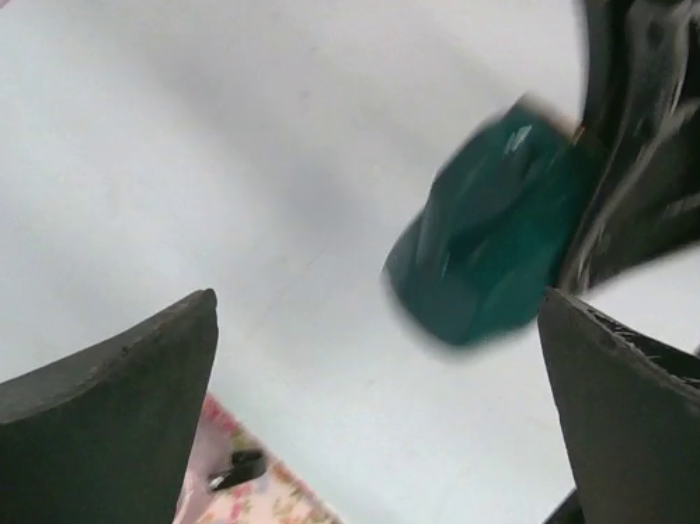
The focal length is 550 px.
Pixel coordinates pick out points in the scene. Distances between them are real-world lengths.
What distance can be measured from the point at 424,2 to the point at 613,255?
38.6cm

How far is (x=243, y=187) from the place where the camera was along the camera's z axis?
511 mm

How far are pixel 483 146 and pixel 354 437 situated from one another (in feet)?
1.092

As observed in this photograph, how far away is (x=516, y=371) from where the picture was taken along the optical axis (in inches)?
19.22

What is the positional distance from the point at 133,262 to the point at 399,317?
247 mm

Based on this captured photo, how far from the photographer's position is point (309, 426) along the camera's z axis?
1.623ft

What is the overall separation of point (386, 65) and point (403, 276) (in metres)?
0.319

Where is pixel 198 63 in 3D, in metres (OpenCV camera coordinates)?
(-0.144, -0.189, 0.521)

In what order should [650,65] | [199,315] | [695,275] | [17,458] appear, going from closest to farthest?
1. [17,458]
2. [199,315]
3. [650,65]
4. [695,275]

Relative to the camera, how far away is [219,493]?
1.617 feet

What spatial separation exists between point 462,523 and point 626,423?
0.440m

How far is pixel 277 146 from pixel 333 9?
14.5cm

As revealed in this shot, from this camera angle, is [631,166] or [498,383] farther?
[498,383]

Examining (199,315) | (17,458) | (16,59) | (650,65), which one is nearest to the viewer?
(17,458)

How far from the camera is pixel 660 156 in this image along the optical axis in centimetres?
19.4

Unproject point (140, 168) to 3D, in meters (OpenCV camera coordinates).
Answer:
(-0.194, -0.087, 0.517)

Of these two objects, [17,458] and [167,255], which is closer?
[17,458]

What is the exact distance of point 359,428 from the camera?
492 millimetres

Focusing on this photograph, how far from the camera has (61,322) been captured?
1.679ft

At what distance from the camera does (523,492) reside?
0.482 m

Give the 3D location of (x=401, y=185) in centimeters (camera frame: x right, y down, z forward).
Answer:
(4.8, -7.1, 50.4)

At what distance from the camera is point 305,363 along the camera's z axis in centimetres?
49.8
